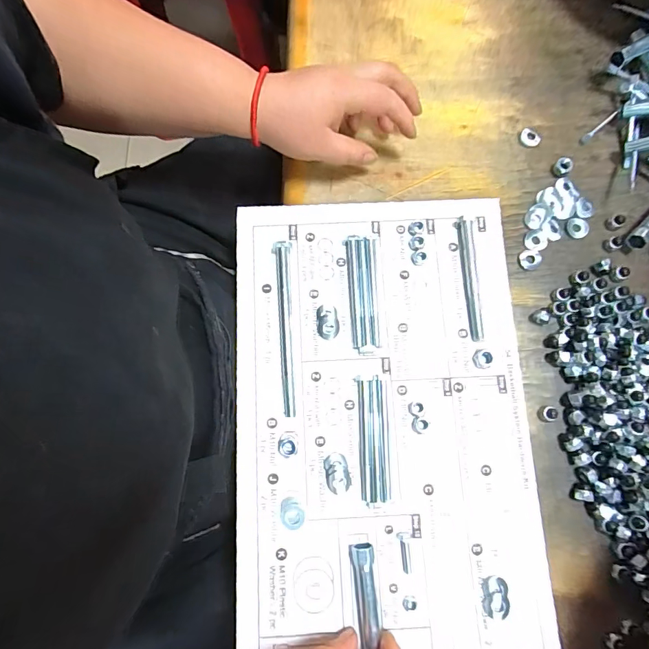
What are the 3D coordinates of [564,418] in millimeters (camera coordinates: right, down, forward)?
(202, 79, 347)

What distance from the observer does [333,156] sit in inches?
14.29

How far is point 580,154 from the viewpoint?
0.406 m

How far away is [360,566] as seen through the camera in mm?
308

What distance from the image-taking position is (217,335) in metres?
0.349

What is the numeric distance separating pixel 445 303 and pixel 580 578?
24.2 cm

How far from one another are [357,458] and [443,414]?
0.265 ft

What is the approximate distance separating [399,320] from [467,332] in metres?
0.060

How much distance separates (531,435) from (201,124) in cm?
37.8

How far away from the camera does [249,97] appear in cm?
32.8

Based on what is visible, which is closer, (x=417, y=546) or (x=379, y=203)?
(x=417, y=546)

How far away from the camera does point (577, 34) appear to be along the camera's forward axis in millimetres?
435

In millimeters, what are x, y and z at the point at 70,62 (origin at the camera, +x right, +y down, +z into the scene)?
(-180, -186, 291)

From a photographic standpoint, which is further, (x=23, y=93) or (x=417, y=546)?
(x=417, y=546)

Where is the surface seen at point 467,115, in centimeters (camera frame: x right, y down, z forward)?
(14.2, -20.9, 41.1)

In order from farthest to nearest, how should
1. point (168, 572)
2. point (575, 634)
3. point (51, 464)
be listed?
1. point (168, 572)
2. point (575, 634)
3. point (51, 464)

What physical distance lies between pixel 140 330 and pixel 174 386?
4.4 centimetres

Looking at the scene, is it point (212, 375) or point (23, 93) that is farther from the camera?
point (212, 375)

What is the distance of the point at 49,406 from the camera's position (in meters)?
0.175

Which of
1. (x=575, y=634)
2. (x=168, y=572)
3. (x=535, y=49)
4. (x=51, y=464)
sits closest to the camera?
(x=51, y=464)

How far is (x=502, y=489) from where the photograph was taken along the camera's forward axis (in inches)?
13.11

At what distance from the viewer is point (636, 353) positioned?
0.341m

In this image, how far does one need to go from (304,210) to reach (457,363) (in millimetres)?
194
